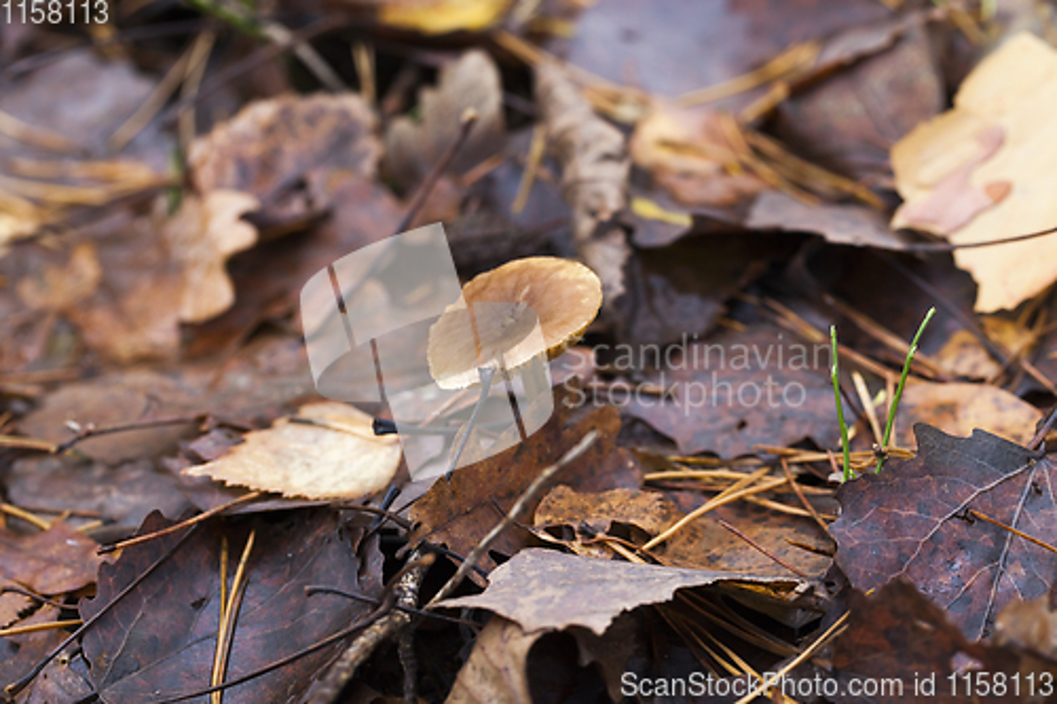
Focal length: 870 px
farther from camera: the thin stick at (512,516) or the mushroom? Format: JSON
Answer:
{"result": "mushroom"}
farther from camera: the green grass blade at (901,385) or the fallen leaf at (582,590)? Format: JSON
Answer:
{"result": "green grass blade"}
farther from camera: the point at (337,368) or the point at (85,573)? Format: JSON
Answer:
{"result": "point at (337,368)"}
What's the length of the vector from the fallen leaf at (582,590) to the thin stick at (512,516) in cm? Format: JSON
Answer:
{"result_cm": 1.8}
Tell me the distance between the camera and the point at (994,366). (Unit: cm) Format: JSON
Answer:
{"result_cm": 20.5}
